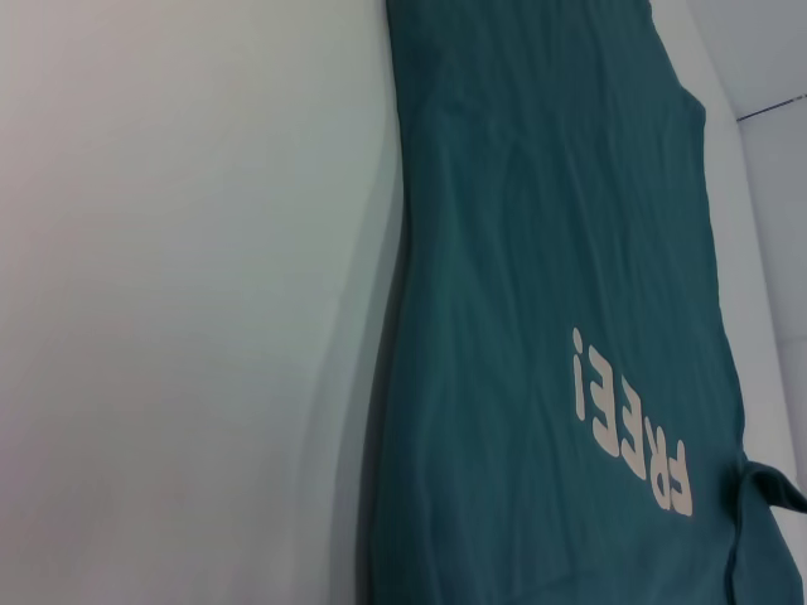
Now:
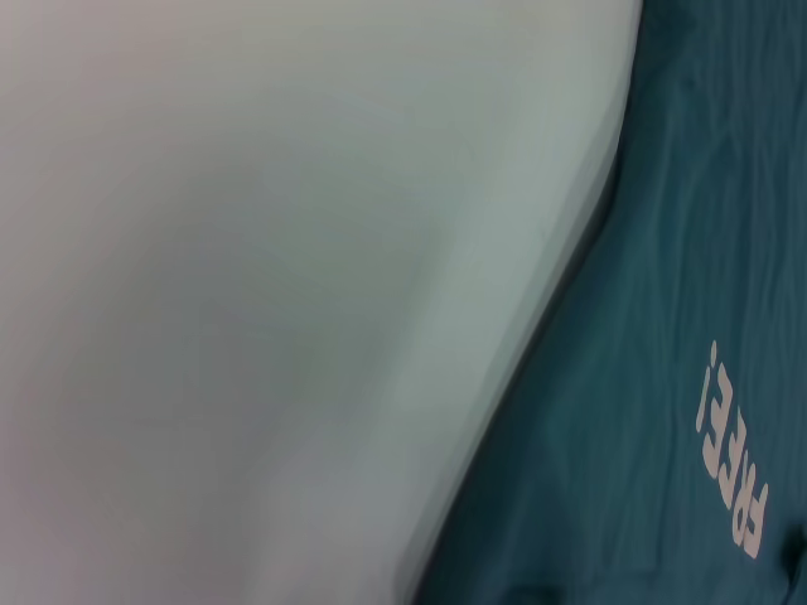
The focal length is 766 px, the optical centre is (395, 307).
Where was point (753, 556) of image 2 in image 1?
[688, 514]
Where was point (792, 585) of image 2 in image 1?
[738, 526]
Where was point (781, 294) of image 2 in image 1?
[637, 259]
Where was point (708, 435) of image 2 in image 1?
[595, 418]
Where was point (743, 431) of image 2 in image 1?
[636, 401]
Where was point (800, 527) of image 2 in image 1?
[733, 464]
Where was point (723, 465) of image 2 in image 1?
[623, 441]
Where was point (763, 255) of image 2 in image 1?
[604, 230]
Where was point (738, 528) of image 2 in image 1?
[661, 493]
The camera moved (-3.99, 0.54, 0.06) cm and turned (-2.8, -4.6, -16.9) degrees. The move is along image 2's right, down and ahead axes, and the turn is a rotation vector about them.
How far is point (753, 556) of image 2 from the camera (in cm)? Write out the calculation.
In image 1: (688, 514)
Lens distortion: small
Without the rotation = (688, 514) rotated by (2.8, 4.6, 16.9) degrees = (685, 567)
Parallax in x = 685 − 753 = -68 px
Pixels from centre = 685 − 395 = 290 px
Depth = (focal length × move right − pixels from centre × move ahead) / parallax = (766 × (-3.99) − 290 × 0.06) / (-68) = (-3056.34 − 17.4) / (-68) = -3073.74 / (-68) = 45.2 cm
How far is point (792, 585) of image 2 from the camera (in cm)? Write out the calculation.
In image 1: (738, 526)
Lens distortion: small
Without the rotation = (738, 526) rotated by (2.8, 4.6, 16.9) degrees = (732, 594)
Parallax in x = 732 − 792 = -60 px
Pixels from centre = 732 − 395 = 337 px
Depth = (focal length × move right − pixels from centre × move ahead) / parallax = (766 × (-3.99) − 337 × 0.06) / (-60) = (-3056.34 − 20.22) / (-60) = -3076.56 / (-60) = 51.3 cm
